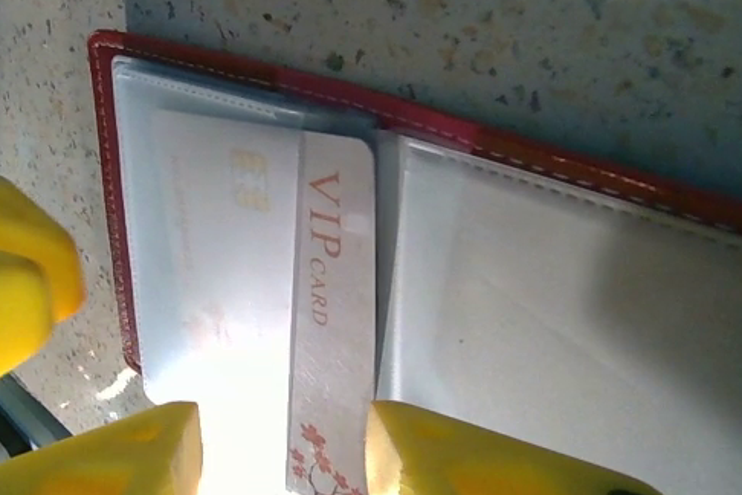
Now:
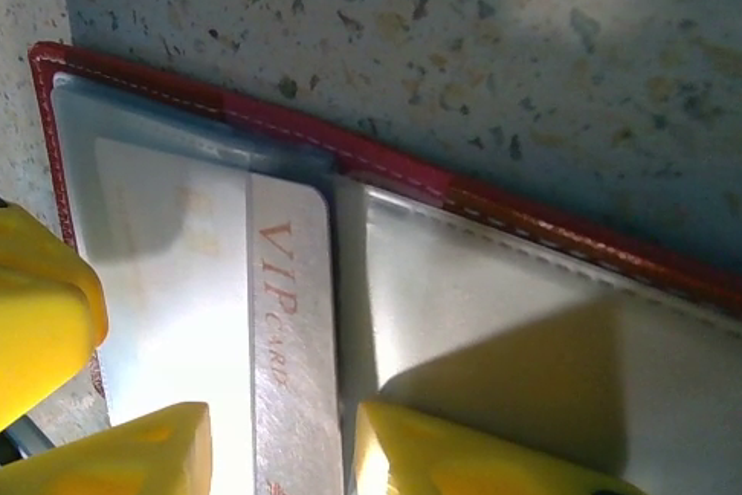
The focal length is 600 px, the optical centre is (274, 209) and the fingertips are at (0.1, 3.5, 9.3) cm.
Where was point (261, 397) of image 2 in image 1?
[301, 340]
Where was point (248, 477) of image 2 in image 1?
[283, 424]
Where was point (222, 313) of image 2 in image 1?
[268, 263]
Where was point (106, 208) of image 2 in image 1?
[159, 176]
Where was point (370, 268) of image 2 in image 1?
[407, 211]
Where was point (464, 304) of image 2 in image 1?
[491, 237]
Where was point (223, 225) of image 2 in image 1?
[274, 181]
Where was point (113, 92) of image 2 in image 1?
[172, 71]
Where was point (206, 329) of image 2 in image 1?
[252, 279]
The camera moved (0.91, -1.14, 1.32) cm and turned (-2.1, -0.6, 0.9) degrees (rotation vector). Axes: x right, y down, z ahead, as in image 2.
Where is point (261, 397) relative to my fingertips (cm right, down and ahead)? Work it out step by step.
Match in image 1: (301, 340)
Lens distortion: small
Corrected for the turn = (301, 340) rotated by (2.1, 0.6, -0.9) degrees = (309, 317)
Shift in y = 317 - 397 = -80 px
Pixels from centre = 317 - 209 = 108 px
Depth = (focal length * move down - pixels from centre * move ahead) / shift = (600 * (-1.14) - 108 * 1.32) / (-80) = (-684 - 142.56) / (-80) = -826.56 / (-80) = 10.3 cm
Right of the camera = (x - centre x) * depth / focal length = (261 - 274) * 10.3 / 600 = -0.2 cm
Down from the camera = (y - centre y) * depth / focal length = (397 - 209) * 10.3 / 600 = 3.2 cm
Offset = (right, down, depth) - fingertips = (-0.2, 3.2, 10.3) - (0.1, 3.5, 9.3) = (-0.3, -0.3, 1.0) cm
If I closed now, would that point be between the fingertips? maybe
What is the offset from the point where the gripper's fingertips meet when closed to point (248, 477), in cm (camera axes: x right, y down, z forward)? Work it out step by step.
Match in image 1: (283, 424)
Lens distortion: small
Corrected for the turn = (283, 424) rotated by (2.1, 0.6, -0.9) degrees = (292, 399)
Shift in y = 399 - 477 = -78 px
Pixels from centre = 399 - 209 = 190 px
Depth = (focal length * move down - pixels from centre * move ahead) / shift = (600 * (-1.14) - 190 * 1.32) / (-78) = (-684 - 250.8) / (-78) = -934.8 / (-78) = 12.0 cm
Right of the camera = (x - centre x) * depth / focal length = (248 - 274) * 12.0 / 600 = -0.5 cm
Down from the camera = (y - centre y) * depth / focal length = (477 - 209) * 12.0 / 600 = 5.4 cm
Offset = (right, down, depth) - fingertips = (-0.5, 5.4, 12.0) - (0.1, 3.5, 9.3) = (-0.6, 1.9, 2.7) cm
If I closed now, would that point be between the fingertips? no
